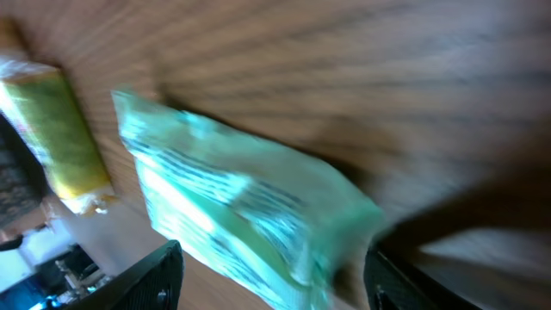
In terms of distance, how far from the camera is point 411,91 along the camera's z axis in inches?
2.62

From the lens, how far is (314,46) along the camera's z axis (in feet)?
0.254

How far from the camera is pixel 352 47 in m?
0.071

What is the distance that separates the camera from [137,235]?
291 mm

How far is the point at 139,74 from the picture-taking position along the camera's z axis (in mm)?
145

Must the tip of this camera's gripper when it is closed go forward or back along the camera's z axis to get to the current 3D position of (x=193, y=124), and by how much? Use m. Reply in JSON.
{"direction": "forward", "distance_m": 0.028}

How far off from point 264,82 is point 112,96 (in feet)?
0.438

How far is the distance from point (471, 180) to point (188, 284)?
0.246 meters

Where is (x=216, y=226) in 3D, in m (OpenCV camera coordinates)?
(-0.022, 0.028, 0.106)

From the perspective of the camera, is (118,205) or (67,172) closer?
(67,172)

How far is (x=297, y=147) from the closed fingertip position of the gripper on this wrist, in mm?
38

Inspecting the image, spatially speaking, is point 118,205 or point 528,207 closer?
point 528,207

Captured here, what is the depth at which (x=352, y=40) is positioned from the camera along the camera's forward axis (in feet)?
0.231

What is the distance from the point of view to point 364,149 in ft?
0.265

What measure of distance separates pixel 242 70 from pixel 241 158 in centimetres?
3.2

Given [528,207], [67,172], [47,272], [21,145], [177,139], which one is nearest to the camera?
[528,207]

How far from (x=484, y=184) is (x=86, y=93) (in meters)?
0.245

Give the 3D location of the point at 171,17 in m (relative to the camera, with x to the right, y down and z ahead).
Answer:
(-0.040, -0.054, 0.110)

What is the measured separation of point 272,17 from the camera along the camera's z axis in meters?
0.082

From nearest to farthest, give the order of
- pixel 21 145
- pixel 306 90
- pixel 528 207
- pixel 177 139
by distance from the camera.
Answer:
pixel 528 207 < pixel 306 90 < pixel 177 139 < pixel 21 145

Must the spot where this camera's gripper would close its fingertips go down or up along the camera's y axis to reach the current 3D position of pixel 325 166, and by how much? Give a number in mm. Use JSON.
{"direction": "up", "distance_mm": 31}

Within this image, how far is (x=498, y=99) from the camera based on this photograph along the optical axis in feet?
0.186

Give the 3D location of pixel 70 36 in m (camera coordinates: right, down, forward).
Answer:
(-0.135, -0.078, 0.184)

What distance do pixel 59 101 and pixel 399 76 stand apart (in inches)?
10.28

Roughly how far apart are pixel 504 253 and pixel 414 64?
0.052 metres

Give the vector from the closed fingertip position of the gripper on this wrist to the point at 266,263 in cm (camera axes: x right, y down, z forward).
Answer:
(-0.2, 0.3, 0.0)
